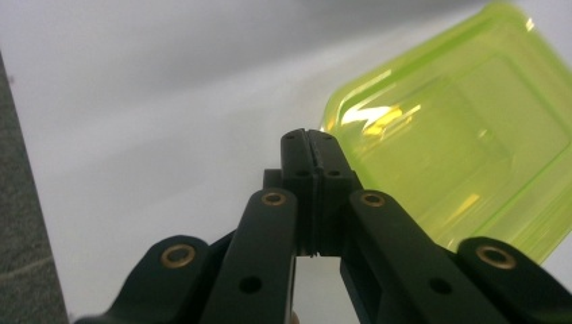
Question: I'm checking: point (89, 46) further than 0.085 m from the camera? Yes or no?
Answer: Yes.

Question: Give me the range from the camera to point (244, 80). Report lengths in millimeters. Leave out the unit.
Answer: 174

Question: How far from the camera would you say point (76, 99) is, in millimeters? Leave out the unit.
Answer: 152

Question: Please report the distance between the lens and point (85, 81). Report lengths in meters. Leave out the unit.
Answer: 0.155

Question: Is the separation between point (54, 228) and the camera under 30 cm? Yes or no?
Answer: Yes.

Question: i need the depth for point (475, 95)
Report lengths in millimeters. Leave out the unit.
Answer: 211

